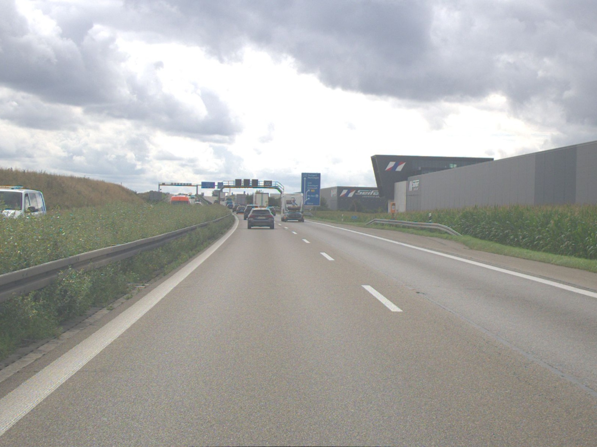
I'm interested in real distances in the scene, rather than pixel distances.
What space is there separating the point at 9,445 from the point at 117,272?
14079 millimetres

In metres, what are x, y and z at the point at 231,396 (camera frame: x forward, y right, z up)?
(10.33, -0.54, -1.39)

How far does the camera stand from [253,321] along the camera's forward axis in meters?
17.1

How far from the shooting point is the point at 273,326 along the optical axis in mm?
16500

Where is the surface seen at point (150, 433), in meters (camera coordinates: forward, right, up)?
(8.75, -1.02, -1.43)

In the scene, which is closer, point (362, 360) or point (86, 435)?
point (86, 435)

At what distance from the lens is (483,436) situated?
867cm

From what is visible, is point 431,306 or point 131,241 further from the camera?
point 131,241

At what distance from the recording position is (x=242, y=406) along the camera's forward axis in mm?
9879

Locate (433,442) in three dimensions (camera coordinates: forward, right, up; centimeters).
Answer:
(842, 89, -143)

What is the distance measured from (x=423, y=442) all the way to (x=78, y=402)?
299 centimetres

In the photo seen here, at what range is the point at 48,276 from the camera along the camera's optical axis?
15465 millimetres

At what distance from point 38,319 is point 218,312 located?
5.20 m

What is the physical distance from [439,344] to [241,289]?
375 inches

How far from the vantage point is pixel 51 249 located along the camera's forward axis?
1577 centimetres

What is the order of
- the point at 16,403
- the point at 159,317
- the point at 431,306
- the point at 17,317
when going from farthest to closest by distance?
1. the point at 431,306
2. the point at 159,317
3. the point at 17,317
4. the point at 16,403

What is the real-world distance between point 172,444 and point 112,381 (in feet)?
10.5

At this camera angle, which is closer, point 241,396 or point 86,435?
point 86,435

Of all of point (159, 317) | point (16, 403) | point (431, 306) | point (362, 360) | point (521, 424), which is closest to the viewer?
point (521, 424)

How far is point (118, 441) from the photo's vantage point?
8.40 meters

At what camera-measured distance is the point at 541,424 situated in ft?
29.9

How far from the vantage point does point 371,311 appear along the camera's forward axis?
18.8 meters

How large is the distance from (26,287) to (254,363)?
3199mm
